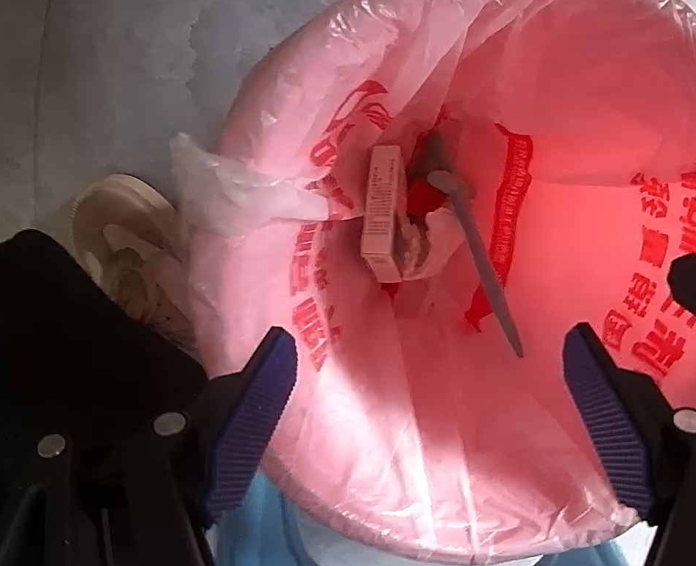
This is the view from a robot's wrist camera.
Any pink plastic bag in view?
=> yes
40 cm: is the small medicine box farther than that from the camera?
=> no
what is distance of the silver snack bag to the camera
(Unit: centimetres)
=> not in the image
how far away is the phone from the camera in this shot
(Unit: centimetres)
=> phone not visible
